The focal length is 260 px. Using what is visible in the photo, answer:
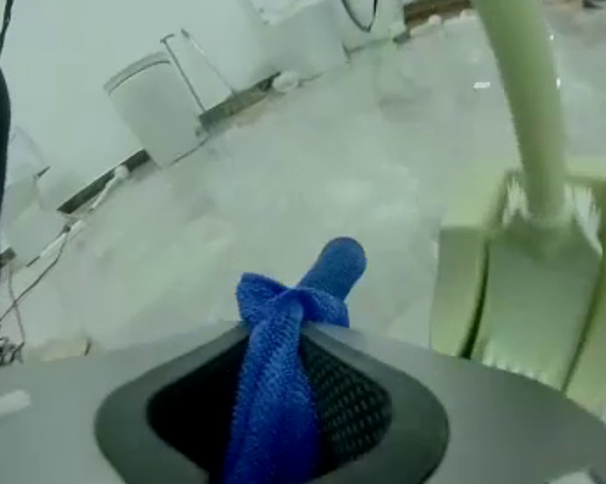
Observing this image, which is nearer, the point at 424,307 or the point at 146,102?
the point at 424,307

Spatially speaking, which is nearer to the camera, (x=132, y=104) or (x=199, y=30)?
(x=132, y=104)

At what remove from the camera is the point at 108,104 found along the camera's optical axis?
1.358 metres

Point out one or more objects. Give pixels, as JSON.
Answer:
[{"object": "cloth", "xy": [276, 393]}]

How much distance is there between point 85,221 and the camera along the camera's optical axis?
3.146ft

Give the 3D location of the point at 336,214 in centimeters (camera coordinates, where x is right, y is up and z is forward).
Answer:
(4.3, 3.4, 33.5)

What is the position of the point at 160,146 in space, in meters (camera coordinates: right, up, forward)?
(-0.642, 0.416, 1.034)

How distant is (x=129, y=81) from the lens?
803 millimetres

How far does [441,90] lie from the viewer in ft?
1.582

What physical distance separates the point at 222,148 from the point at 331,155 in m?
0.587

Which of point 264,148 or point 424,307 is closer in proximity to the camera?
point 424,307

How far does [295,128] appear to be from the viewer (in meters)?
0.693

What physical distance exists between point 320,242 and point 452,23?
1584mm

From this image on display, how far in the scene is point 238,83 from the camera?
1.744 metres

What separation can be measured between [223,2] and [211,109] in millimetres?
866

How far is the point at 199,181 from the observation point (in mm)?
690

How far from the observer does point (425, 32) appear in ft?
3.727

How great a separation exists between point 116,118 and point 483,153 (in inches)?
79.57
